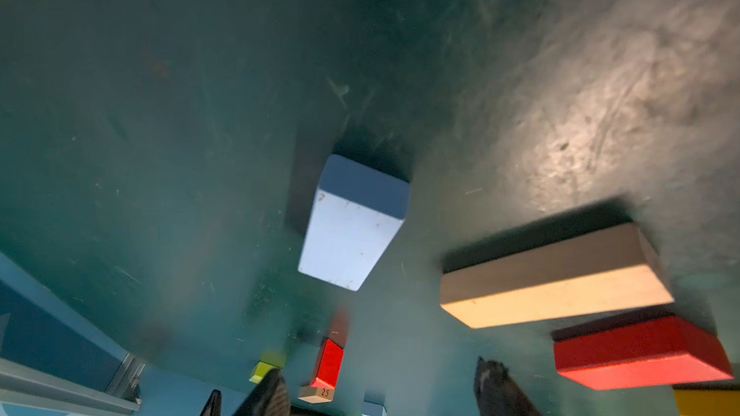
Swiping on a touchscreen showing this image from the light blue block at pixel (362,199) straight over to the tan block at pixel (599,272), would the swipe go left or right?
right
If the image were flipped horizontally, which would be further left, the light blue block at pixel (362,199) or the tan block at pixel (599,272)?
the tan block
